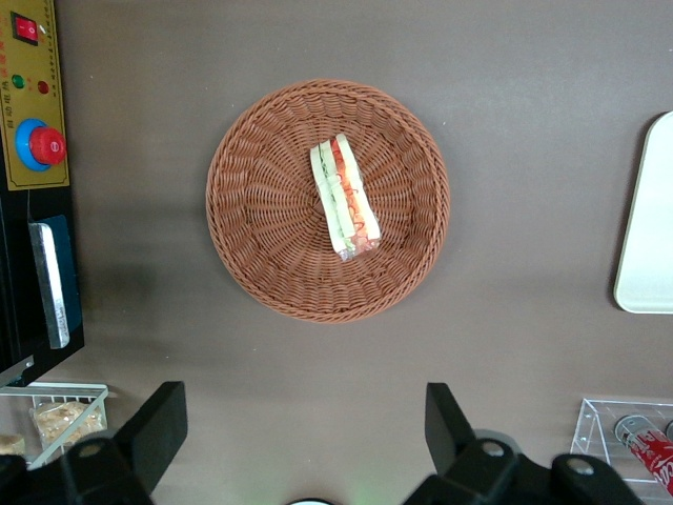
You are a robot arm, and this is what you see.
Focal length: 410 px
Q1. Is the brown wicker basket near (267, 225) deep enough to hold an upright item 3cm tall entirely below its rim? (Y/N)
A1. Y

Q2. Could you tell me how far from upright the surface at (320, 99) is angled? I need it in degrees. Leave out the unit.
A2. 32

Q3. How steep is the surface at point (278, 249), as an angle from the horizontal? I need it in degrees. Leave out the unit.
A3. 2

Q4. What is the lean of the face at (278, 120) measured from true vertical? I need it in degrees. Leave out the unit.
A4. 33

